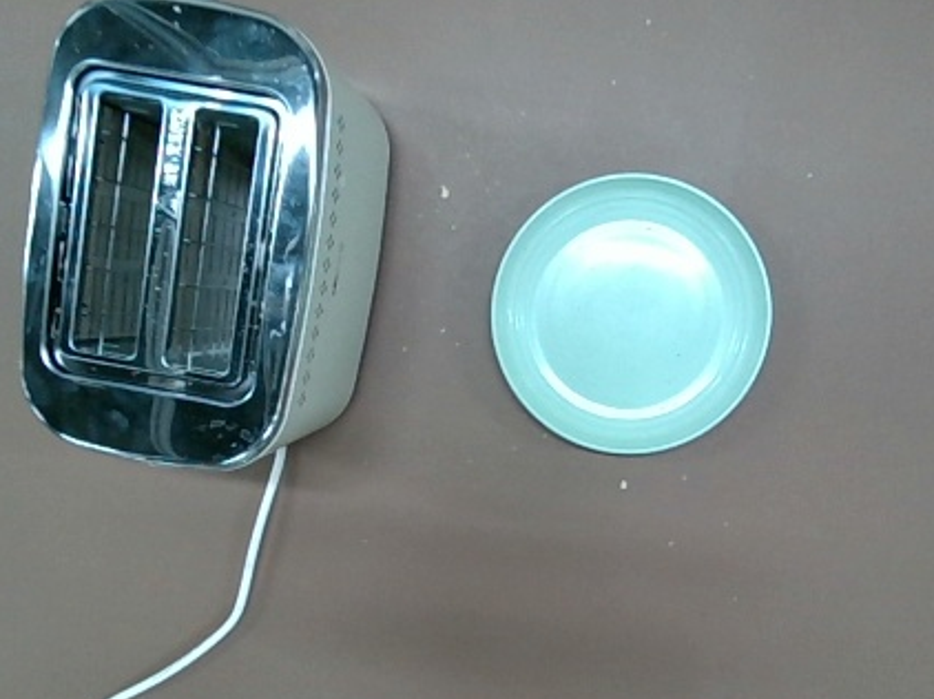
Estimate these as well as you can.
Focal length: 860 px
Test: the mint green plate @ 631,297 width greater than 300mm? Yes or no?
no
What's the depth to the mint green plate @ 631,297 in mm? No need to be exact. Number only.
625
